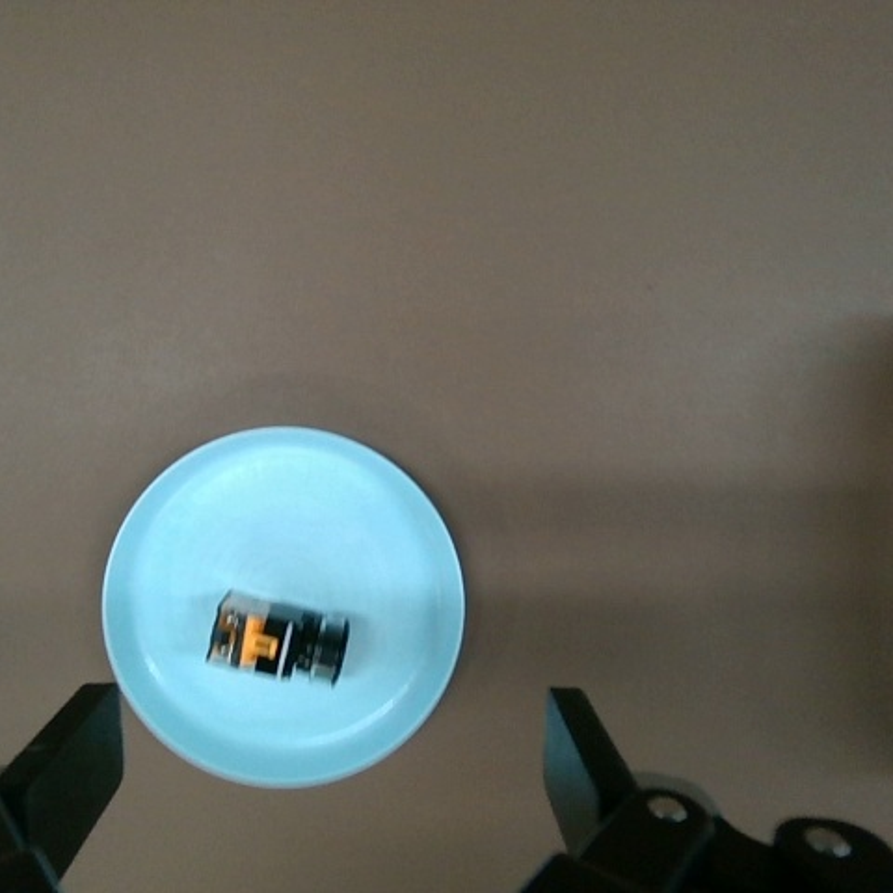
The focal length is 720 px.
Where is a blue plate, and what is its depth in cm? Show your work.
Position in the image: (294, 516)
Opposite edges: (103, 607), (464, 607)
Apparent size = 464 - 103 = 361 px
Actual size ≈ 18.6 cm
Depth = focal length × actual size / apparent size = 720 × 18.6 / 361 = 37.1 cm
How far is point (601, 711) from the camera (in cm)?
39.5
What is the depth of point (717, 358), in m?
0.39
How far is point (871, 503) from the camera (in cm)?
39.4
